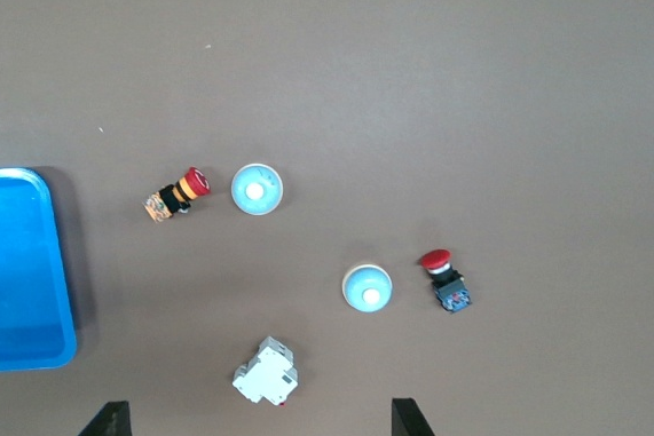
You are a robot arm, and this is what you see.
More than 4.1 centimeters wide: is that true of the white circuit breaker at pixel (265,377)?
yes
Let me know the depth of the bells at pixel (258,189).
52 centimeters
